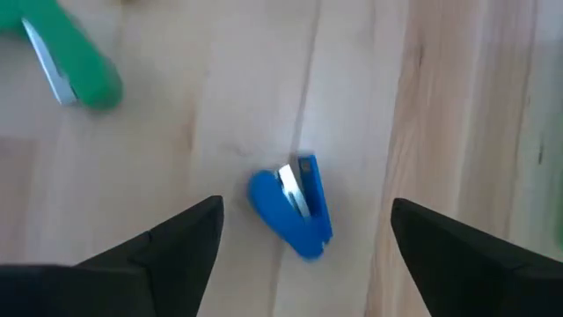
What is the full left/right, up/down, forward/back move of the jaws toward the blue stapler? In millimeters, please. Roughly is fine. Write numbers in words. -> six millimetres to the left / three millimetres down / four millimetres forward
